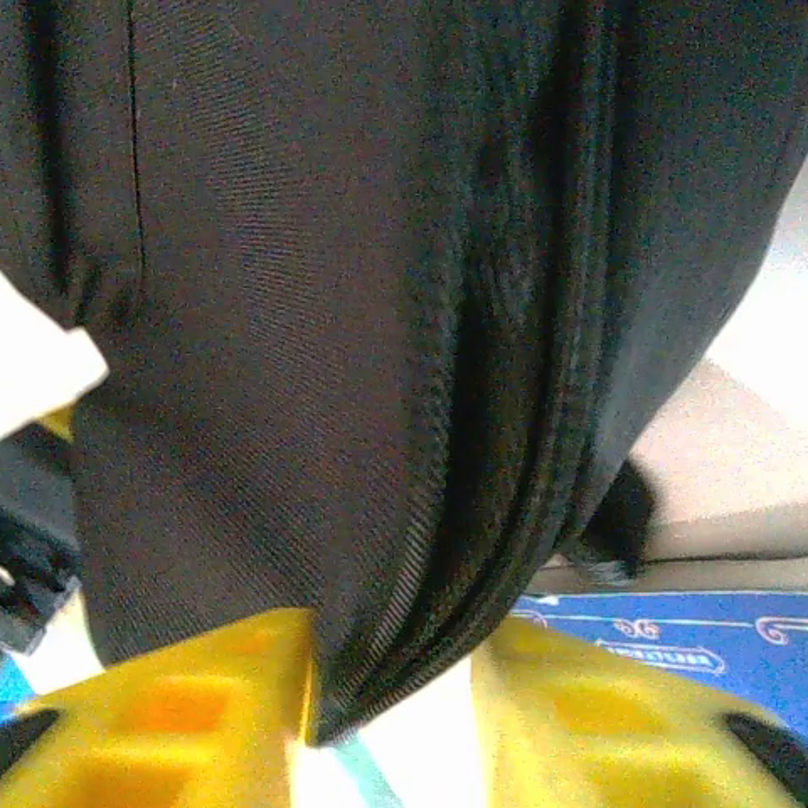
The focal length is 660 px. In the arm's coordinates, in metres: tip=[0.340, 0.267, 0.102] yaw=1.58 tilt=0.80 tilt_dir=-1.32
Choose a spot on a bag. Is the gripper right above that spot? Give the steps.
Bag: pixel (431, 374)
Spot straight below the gripper: (391, 640)
Error right in the image: about -0.002 m
Error up in the image: about 0.041 m
Image right, in the arm's axes = (cos(yaw), sin(yaw)) = (cos(1.58), sin(1.58)) = (-0.009, 1.000)
Image up, in the arm's axes = (-sin(yaw), cos(yaw)) = (-1.000, -0.009)
Move = error right * image right + error up * image up = -0.002 * (-0.009, 1.000) + 0.041 * (-1.000, -0.009) = (-0.041, -0.002) m
Target = tip + move = (0.340, 0.267) + (-0.041, -0.002) = (0.299, 0.265) m
Distance to move = sqrt((-0.041)^2 + (-0.002)^2) = 0.041 m
Lined up (within 0.02 m)? 0.041 >= 0.02, so no
